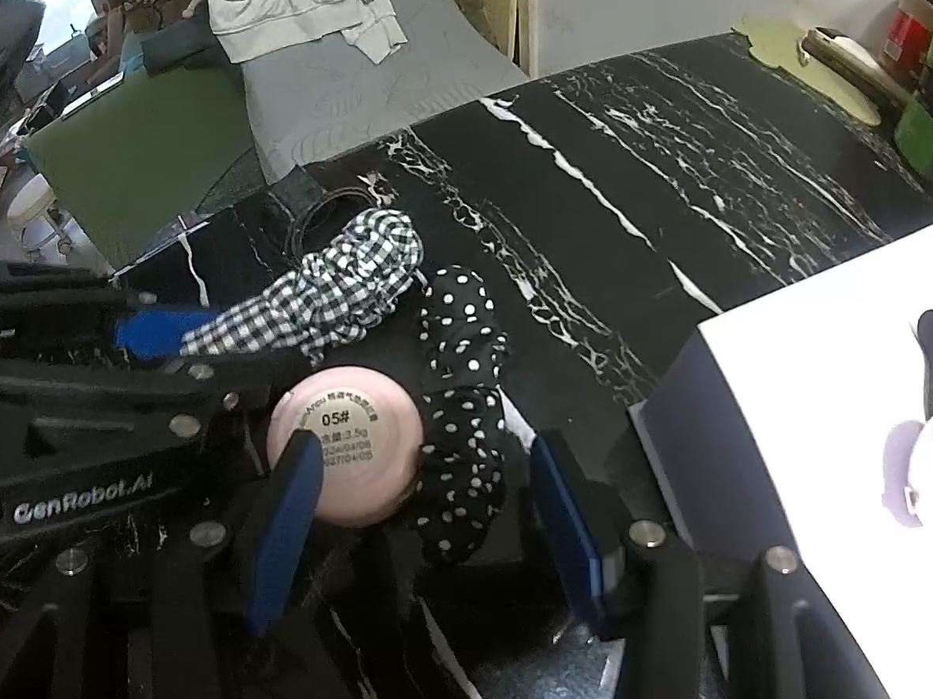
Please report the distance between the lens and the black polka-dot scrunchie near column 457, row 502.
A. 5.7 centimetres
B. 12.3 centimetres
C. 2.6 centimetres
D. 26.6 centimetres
B
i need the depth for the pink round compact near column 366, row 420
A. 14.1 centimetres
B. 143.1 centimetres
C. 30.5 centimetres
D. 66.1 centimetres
A
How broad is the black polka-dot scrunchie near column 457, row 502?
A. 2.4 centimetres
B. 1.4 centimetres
A
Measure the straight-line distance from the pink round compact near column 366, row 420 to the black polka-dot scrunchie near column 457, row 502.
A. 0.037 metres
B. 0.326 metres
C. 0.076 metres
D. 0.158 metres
A
